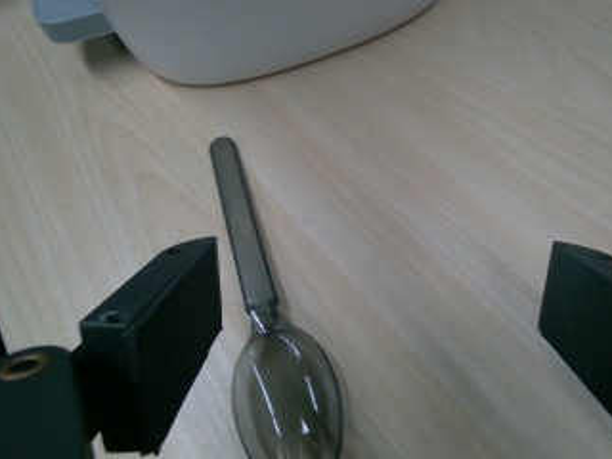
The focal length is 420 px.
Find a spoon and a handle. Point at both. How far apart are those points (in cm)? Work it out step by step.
Spoon: at (285, 396), depth ~ 11.8 cm
Handle: at (71, 20), depth ~ 18.6 cm
Difference in the image plane ~ 17.7 cm
Depth difference = 18.6 - 11.8 = 6.8 cm
Straight-line distance = sqrt(difference in the image plane**2 + depth difference**2) = sqrt(17.7**2 + 6.8**2) = 19.0 cm
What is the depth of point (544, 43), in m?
0.194
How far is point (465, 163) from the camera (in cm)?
16.4
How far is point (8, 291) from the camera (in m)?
0.152
